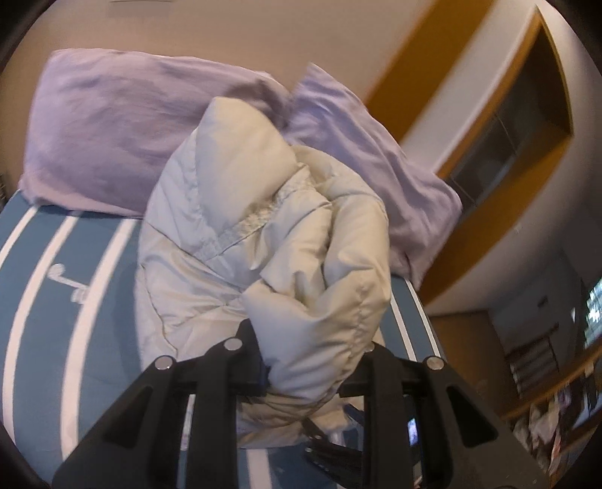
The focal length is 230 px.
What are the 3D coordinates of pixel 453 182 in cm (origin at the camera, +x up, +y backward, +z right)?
(35.4, -106.6, 87.0)

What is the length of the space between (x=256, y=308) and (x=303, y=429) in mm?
263

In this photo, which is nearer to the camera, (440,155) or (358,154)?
(358,154)

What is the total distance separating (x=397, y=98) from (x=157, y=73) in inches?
21.11

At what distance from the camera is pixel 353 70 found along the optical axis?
0.400 meters

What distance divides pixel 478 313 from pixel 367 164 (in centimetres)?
339.8

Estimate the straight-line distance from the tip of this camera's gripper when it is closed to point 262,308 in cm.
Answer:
5.3

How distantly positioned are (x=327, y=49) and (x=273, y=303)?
520 millimetres

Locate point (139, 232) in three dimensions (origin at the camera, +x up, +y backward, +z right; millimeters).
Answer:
(24, -365, -309)

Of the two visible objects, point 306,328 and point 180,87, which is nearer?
point 306,328

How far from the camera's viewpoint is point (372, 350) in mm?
81

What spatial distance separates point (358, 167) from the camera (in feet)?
1.458

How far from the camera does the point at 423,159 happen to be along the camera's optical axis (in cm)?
60.9

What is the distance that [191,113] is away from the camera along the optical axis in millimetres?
314

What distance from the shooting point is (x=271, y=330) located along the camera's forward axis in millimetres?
77

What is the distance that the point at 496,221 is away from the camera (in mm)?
1064

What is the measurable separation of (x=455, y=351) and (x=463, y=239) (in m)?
1.212

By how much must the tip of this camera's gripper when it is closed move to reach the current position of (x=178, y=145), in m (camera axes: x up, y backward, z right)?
(0.203, -0.198, -0.206)

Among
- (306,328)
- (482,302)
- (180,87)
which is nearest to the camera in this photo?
(306,328)

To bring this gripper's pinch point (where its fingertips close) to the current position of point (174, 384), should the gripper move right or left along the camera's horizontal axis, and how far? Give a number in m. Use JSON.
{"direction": "left", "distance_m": 0.043}

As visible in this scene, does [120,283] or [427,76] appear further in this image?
[427,76]

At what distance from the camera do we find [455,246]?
52.80 inches

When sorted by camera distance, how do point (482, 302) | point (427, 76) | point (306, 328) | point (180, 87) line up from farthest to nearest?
point (482, 302) → point (427, 76) → point (180, 87) → point (306, 328)

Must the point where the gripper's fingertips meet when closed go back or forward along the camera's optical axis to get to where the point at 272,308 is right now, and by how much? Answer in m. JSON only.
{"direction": "back", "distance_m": 0.051}

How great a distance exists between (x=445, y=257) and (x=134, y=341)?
171.2 centimetres

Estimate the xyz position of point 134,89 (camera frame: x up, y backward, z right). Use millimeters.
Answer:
(263, -247, -280)

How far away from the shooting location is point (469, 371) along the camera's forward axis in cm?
156.6
